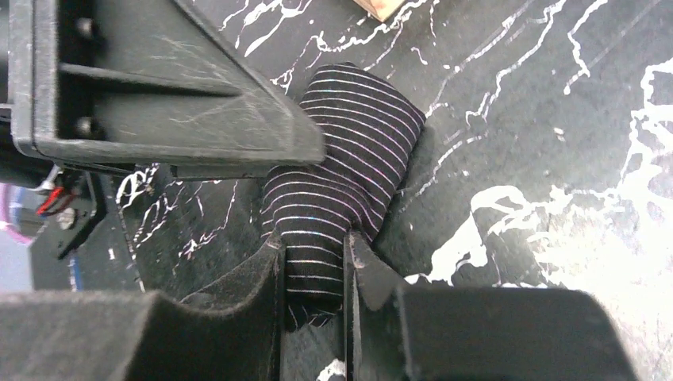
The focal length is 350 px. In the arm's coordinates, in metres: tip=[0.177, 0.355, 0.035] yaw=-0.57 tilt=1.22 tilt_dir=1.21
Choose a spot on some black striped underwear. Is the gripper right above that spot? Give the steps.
Black striped underwear: pixel (328, 198)
Where the gripper would land: (319, 234)
Offset right in the image ≈ 0.014 m
Offset up in the image ≈ 0.009 m
Image right, in the arm's axes = (cos(yaw), sin(yaw)) = (cos(-0.57), sin(-0.57)) = (0.842, -0.540)
Image up, in the arm's axes = (-sin(yaw), cos(yaw)) = (0.540, 0.842)
Move = offset right × image right + offset up × image up = 0.014 × (0.842, -0.540) + 0.009 × (0.540, 0.842) = (0.017, 0.000) m
New position = tip + move = (0.177, 0.355) + (0.017, 0.000) = (0.194, 0.355) m
Length of the move = √(0.017² + 0.000²) = 0.017 m
Lined up (within 0.02 m)? 0.017 < 0.02, so yes
